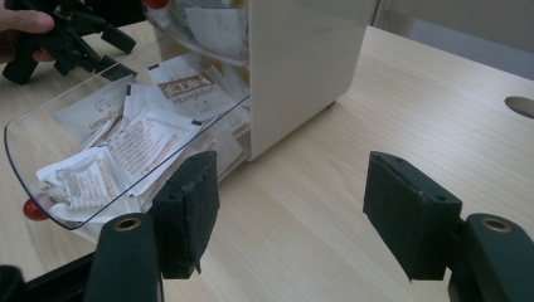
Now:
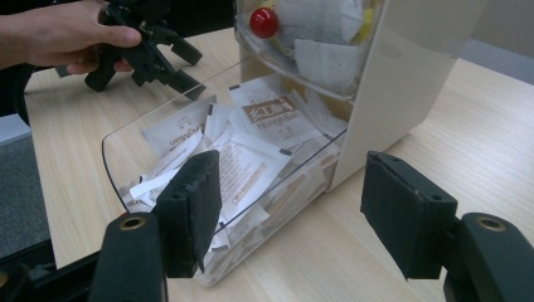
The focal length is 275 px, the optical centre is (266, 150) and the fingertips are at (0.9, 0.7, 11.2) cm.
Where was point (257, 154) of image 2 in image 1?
[169, 127]
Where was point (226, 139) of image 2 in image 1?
[142, 116]
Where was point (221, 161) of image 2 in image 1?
[129, 136]
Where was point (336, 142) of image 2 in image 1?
[249, 109]
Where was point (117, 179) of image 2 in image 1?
[24, 164]
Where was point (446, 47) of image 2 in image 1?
[348, 13]
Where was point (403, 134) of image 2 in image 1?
[328, 102]
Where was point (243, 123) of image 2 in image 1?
[159, 100]
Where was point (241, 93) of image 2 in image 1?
[160, 72]
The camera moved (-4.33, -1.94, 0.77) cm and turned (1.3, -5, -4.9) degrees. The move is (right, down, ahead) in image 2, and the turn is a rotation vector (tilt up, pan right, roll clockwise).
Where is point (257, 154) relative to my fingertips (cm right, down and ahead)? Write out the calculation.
Same point in image 1: (169, 127)
Lens distortion: small
Without the rotation = (169, 127) rotated by (-1.3, 5, 4.9) degrees = (197, 127)
Parallax in x = 197 - 257 = -60 px
Pixels from centre = 197 - 266 = -69 px
Depth = (focal length × move right - pixels from centre × move ahead) / parallax = (275 × (-4.33) - (-69) × 0.77) / (-60) = (-1190.75 - (-53.13)) / (-60) = -1137.62 / (-60) = 19.0 cm
Right of the camera = (x - centre x) × depth / focal length = (257 - 266) × 19.0 / 275 = -0.6 cm
Down from the camera = (y - centre y) × depth / focal length = (154 - 150) × 19.0 / 275 = 0.3 cm
Offset = (right, down, depth) - fingertips = (-0.6, 0.3, 19.0) - (0.9, 0.7, 11.2) = (-1.5, -0.4, 7.8) cm
Between the fingers? no
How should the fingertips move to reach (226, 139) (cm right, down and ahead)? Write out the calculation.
Same point in image 1: (142, 116)
Lens distortion: small
Without the rotation = (142, 116) rotated by (-1.3, 5, 4.9) degrees = (173, 114)
Parallax in x = 173 - 226 = -53 px
Pixels from centre = 173 - 266 = -93 px
Depth = (focal length × move right - pixels from centre × move ahead) / parallax = (275 × (-4.33) - (-93) × 0.77) / (-53) = (-1190.75 - (-71.61)) / (-53) = -1119.14 / (-53) = 21.1 cm
Right of the camera = (x - centre x) × depth / focal length = (226 - 266) × 21.1 / 275 = -3.1 cm
Down from the camera = (y - centre y) × depth / focal length = (139 - 150) × 21.1 / 275 = -0.8 cm
Offset = (right, down, depth) - fingertips = (-3.1, -0.8, 21.1) - (0.9, 0.7, 11.2) = (-4.0, -1.5, 9.9) cm
Between the fingers? no
